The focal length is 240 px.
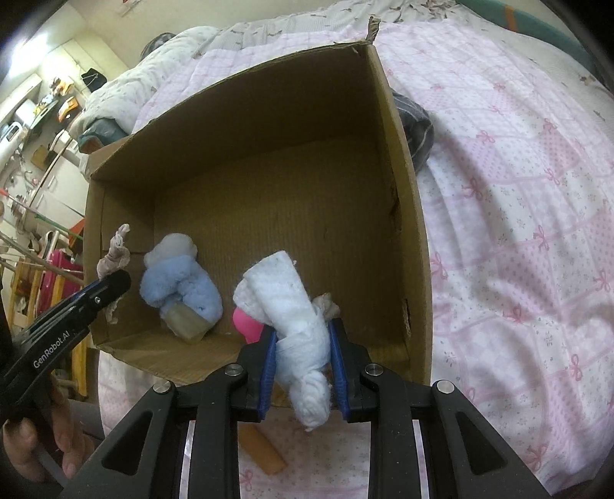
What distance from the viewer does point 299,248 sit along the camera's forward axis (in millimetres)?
199

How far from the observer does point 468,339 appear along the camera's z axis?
0.137 metres

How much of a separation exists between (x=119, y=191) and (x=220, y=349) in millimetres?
215

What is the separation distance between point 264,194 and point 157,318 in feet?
0.653

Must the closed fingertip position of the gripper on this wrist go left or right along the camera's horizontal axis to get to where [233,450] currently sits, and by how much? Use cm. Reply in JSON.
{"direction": "left", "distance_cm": 2.0}

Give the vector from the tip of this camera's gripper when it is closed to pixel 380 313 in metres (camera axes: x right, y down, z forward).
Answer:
(0.058, 0.000, 0.046)

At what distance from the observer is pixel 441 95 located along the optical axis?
226 millimetres

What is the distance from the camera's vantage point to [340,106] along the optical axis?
142mm

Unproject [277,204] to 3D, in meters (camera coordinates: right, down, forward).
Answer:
(-0.025, -0.055, 0.206)

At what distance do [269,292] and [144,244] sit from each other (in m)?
0.232

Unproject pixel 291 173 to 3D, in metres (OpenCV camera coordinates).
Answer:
(-0.012, -0.084, 0.202)

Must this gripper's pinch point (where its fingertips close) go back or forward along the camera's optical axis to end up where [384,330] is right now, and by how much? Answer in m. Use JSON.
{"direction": "forward", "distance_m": 0.043}

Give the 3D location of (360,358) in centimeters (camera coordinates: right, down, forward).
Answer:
(2.2, 3.6, 8.5)

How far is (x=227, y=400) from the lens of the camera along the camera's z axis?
0.061 metres

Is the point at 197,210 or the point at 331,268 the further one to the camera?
the point at 197,210

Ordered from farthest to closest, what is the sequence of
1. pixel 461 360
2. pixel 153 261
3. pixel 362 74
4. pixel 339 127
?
pixel 153 261
pixel 339 127
pixel 461 360
pixel 362 74

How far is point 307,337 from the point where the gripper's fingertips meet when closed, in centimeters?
3.1

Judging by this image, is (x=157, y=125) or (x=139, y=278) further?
(x=139, y=278)

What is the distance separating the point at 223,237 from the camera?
0.223 meters

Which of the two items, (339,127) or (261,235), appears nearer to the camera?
(339,127)

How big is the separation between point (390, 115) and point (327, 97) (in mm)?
71

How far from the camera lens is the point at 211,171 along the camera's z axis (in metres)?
0.228

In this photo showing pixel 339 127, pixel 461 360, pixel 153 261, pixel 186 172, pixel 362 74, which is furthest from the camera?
pixel 186 172

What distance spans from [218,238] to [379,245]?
6.03 inches

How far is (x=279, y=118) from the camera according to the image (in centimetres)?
15.4

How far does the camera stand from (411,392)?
6.8cm

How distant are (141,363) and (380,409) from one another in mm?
175
